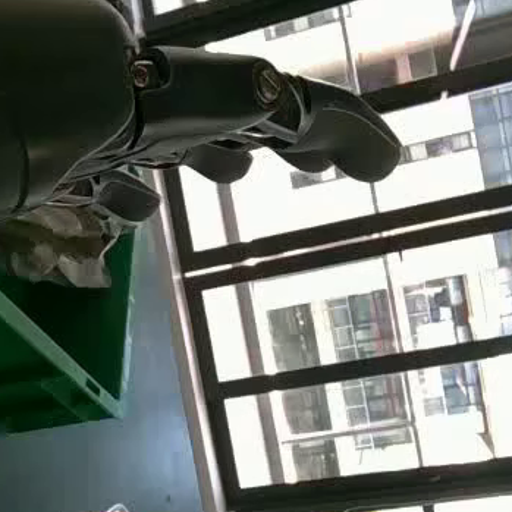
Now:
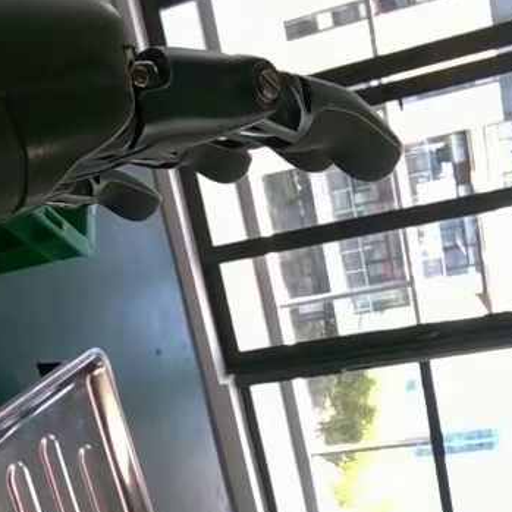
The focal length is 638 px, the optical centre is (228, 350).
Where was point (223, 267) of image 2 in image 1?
[227, 403]
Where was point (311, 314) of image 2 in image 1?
[312, 449]
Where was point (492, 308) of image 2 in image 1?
[495, 451]
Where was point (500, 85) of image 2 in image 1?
[494, 237]
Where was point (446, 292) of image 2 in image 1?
[448, 431]
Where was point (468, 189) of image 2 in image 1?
[467, 332]
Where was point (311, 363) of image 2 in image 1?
[313, 502]
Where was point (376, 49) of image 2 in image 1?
[377, 207]
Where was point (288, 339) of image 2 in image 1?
[289, 476]
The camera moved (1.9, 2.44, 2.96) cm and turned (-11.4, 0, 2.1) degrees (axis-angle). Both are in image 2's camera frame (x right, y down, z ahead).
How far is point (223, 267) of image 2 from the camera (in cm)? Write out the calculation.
Same point in image 1: (227, 403)
Lens distortion: small
With the camera's turn undone = (227, 403) rotated by (11.4, 0, -2.1) degrees = (227, 276)
Shift in y = 276 - 267 = 9 px, too small to triangulate
Depth ≈ 246.9 cm
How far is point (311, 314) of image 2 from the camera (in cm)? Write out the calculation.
Same point in image 1: (312, 449)
Lens distortion: small
With the camera's turn undone = (312, 449) rotated by (11.4, 0, -2.1) degrees = (312, 318)
Shift in y = 318 - 314 = 4 px, too small to triangulate
Depth ≈ 242.7 cm
